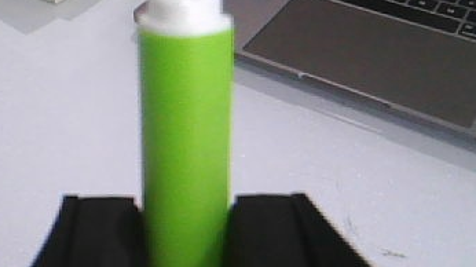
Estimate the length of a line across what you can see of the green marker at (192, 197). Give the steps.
True size ≈ 1.3 cm
Edges: (143, 197), (229, 197)
Size in pixels = 229 - 143 = 86 px
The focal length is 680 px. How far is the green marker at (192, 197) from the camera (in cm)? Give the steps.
Depth = focal length × true size / size in pixels = 680 × 1.3 / 86 = 10.3 cm
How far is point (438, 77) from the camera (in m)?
0.399
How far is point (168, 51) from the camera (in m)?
0.094
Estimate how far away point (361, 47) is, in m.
0.424
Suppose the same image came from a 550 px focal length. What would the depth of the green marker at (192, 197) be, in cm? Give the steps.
Depth = focal length × true size / size in pixels = 550 × 1.3 / 86 = 8.3 cm
